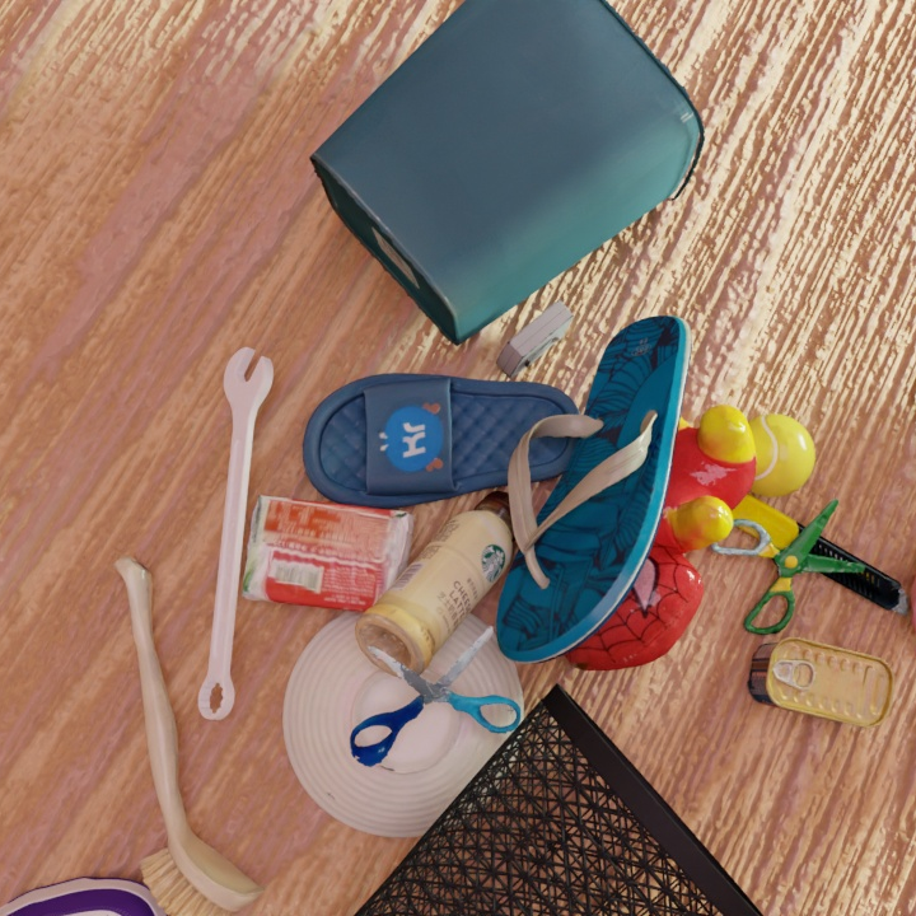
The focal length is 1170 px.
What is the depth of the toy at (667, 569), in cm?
86.2
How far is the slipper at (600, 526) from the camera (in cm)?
83.1
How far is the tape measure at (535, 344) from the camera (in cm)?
90.3
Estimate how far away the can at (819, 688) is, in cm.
89.4
